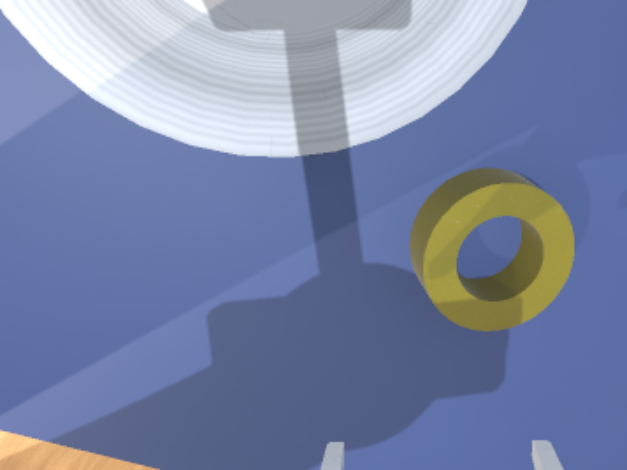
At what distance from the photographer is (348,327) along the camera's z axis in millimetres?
245

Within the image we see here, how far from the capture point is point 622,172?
0.23m

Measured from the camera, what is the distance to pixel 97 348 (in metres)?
0.24

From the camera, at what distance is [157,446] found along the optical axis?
0.834 ft

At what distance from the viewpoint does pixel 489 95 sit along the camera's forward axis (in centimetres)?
21.9

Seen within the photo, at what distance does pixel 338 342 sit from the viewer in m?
0.25

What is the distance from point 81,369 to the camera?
23.9 cm

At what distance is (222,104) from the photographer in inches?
7.82

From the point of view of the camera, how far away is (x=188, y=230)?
0.739ft
